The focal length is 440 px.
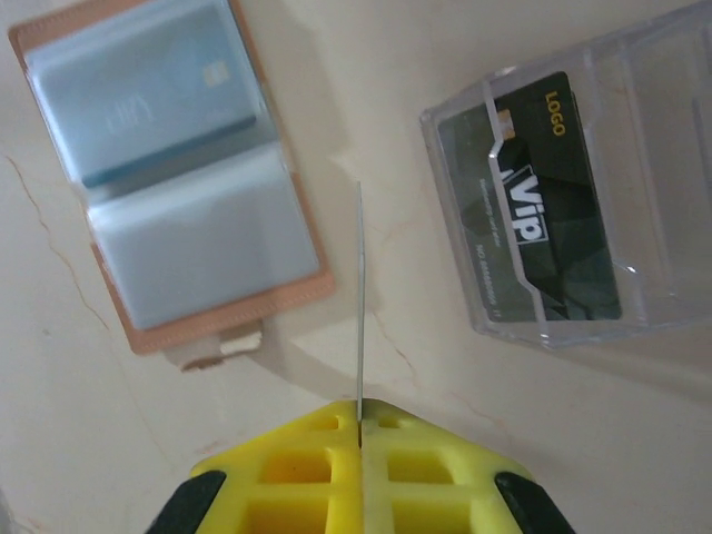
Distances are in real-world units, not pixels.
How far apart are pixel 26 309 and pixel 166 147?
11.2cm

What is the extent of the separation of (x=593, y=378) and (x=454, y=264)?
0.088 m

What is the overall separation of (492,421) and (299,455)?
0.549 feet

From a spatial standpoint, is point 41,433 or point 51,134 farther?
point 41,433

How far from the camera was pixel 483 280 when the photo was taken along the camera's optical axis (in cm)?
19.7

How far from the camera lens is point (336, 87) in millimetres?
197

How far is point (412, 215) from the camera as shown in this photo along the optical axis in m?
0.202

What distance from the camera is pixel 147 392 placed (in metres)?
0.219

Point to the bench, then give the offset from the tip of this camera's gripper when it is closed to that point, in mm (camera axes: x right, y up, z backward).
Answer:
[90,423], offset (-137, -47, -129)

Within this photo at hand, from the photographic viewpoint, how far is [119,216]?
199 mm

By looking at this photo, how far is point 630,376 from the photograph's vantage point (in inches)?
8.16

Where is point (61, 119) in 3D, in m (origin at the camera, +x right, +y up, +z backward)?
(-0.131, 0.066, -0.194)

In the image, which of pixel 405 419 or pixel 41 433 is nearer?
pixel 405 419

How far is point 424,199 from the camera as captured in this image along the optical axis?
0.660 ft

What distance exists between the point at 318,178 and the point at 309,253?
35 millimetres

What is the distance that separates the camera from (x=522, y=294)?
18.4 cm

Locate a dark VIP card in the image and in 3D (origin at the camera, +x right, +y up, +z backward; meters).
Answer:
(551, 201), at (0.075, 0.025, -0.164)

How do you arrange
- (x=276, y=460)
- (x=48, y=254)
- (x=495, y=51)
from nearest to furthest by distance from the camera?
(x=276, y=460), (x=495, y=51), (x=48, y=254)

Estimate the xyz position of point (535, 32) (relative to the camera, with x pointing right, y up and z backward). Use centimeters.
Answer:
(8.0, 10.3, -19.0)
